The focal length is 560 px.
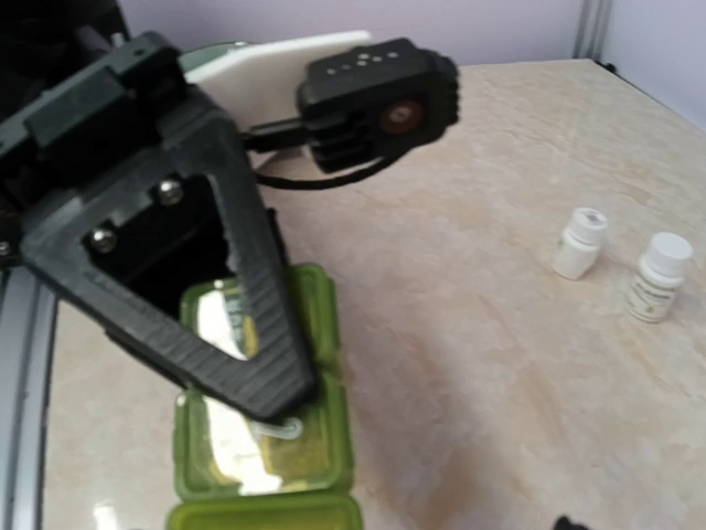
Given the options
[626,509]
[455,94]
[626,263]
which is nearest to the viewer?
[455,94]

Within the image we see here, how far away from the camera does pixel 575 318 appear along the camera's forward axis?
0.377 metres

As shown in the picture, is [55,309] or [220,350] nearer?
[220,350]

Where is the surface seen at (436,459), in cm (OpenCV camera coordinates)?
(4.8, 10.6, 29.7)

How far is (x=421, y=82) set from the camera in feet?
0.568

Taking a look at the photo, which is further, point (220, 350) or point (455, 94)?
point (455, 94)

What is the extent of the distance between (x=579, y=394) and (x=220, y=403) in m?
0.270

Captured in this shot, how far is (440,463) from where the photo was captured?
295 mm

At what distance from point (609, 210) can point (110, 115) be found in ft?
1.485

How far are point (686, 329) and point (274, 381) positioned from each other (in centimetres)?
35.8

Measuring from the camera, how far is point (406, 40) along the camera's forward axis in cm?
17.8

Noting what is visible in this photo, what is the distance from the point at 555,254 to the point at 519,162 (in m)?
0.160

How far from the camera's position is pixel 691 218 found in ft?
1.545

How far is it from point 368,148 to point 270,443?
0.354ft

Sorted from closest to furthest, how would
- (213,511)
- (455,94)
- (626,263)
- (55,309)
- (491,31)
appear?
(213,511)
(455,94)
(55,309)
(626,263)
(491,31)

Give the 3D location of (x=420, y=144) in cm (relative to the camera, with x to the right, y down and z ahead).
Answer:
(2.6, -4.3, 19.5)

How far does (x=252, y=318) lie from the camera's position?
0.419ft

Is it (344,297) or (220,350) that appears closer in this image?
(220,350)

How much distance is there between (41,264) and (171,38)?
1.971ft

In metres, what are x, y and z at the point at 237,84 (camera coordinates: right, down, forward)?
(-0.036, -0.059, 0.176)

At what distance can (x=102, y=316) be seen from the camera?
0.127 metres

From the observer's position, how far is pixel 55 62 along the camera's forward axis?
0.619ft

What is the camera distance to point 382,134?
0.187 meters
